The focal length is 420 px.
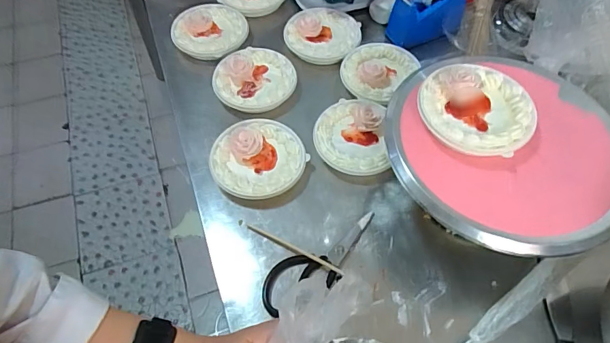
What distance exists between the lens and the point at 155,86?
168.1cm

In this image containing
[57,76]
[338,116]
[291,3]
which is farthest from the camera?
[57,76]

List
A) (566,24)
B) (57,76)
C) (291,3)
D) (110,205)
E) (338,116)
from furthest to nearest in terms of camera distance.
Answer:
(57,76) → (110,205) → (291,3) → (338,116) → (566,24)

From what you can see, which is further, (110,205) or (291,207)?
(110,205)

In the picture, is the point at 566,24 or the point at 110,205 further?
the point at 110,205

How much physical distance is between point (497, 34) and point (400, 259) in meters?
0.479

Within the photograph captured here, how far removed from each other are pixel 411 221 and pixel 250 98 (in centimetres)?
31.5

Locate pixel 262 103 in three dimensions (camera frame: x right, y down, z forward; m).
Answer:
(-0.068, -0.108, 0.670)

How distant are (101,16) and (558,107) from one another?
6.193 ft

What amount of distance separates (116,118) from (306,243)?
1.305m

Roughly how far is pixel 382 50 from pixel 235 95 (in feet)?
0.880

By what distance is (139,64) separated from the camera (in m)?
1.723

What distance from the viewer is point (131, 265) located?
1310 millimetres

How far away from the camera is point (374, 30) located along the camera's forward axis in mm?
811

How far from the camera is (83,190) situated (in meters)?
1.450

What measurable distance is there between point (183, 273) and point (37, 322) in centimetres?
96.8

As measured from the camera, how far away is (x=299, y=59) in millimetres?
744

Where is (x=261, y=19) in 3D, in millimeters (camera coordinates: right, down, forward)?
(-84, -290, 802)

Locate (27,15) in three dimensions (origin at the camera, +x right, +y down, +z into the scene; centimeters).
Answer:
(-119.9, -67.5, 181.5)

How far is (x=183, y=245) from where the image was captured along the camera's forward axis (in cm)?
134.9

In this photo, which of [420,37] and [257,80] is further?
[420,37]

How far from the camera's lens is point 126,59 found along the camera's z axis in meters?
1.738

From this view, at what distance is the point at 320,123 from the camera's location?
648 millimetres
